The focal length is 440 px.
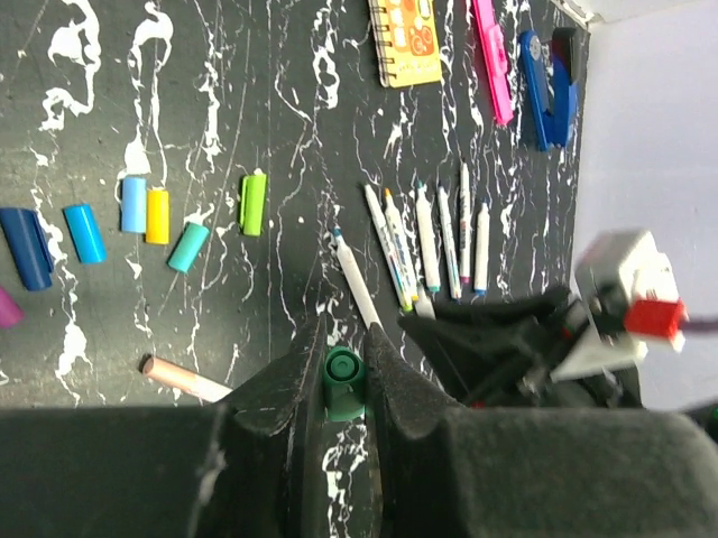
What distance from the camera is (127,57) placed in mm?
237

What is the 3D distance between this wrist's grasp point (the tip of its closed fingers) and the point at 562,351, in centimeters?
15.8

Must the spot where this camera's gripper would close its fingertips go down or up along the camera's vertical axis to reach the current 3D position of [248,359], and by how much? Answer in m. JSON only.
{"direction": "down", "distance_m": 0.043}

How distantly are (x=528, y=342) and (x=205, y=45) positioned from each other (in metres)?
0.259

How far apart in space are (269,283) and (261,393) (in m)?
0.238

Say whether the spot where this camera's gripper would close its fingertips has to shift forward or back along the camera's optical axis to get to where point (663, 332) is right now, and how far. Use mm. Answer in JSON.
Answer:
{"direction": "forward", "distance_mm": 37}

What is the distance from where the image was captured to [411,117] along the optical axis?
1.334 ft

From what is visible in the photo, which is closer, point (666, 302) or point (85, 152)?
point (666, 302)

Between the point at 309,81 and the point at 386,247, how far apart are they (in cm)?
15.0

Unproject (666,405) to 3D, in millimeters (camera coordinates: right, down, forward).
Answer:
(494, 208, 680)

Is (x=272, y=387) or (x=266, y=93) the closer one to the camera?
(x=272, y=387)

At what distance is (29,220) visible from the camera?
0.685 ft

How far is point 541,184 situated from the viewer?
0.613 m

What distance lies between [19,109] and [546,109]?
0.571m

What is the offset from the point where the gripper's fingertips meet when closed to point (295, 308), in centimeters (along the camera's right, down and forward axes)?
(-4.1, 0.9, 18.8)

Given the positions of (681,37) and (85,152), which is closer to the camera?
(85,152)

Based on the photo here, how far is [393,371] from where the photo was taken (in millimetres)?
97

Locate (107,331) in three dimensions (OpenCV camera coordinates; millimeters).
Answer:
(-137, 33, 245)

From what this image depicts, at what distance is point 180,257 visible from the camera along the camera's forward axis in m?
0.263

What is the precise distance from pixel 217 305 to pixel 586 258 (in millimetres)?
220

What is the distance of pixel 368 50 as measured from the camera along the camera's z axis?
361 mm

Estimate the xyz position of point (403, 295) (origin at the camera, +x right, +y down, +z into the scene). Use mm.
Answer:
(49, 22, 412)

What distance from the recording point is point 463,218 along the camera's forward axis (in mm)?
474

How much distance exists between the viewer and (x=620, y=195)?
27.53 inches

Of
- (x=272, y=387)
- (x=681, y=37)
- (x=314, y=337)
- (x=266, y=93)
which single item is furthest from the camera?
(x=681, y=37)

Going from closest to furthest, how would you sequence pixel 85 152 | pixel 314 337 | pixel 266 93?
pixel 314 337 → pixel 85 152 → pixel 266 93

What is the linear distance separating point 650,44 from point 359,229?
2.054 feet
